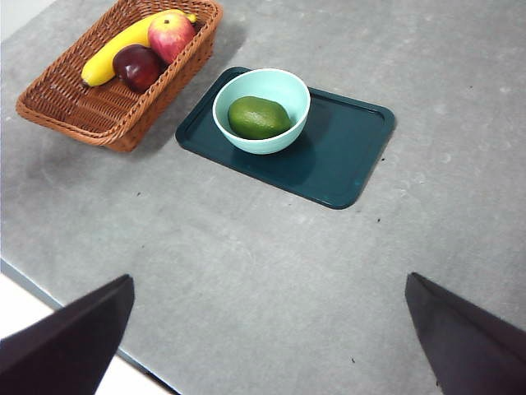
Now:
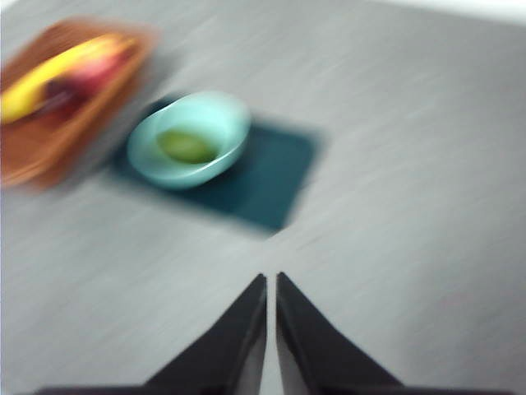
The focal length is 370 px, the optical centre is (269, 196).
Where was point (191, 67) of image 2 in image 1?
[260, 36]
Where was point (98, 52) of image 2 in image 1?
[171, 20]
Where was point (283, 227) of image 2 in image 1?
[355, 201]
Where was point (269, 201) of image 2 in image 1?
[339, 174]
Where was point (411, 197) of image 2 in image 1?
[492, 177]
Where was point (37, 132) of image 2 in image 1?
[115, 99]
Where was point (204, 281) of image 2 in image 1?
[273, 250]
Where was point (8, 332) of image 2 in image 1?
[92, 284]
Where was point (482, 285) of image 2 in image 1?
out of view
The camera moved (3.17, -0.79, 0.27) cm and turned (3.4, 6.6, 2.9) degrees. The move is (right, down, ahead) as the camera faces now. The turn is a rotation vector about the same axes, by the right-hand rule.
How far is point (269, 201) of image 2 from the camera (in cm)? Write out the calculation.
Match in image 1: (339, 174)
Lens distortion: small
Corrected for the turn = (339, 174) rotated by (-3.4, -6.6, -2.9) degrees = (295, 194)
Disparity in x = 295 - 269 = 26 px
Pixels from centre = 295 - 269 = 26 px
Depth = (focal length * move right - pixels from centre * move ahead) / disparity = (370 * 3.17 - 26 * 0.27) / 26 = (1172.9 - 7.02) / 26 = 1165.88 / 26 = 44.8 cm
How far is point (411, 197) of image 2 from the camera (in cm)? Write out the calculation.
Match in image 1: (492, 177)
Lens distortion: small
Corrected for the turn = (492, 177) rotated by (-3.4, -6.6, -2.9) degrees = (436, 190)
Disparity in x = 436 - 411 = 25 px
Pixels from centre = 436 - 269 = 167 px
Depth = (focal length * move right - pixels from centre * move ahead) / disparity = (370 * 3.17 - 167 * 0.27) / 25 = (1172.9 - 45.09) / 25 = 1127.81 / 25 = 45.1 cm
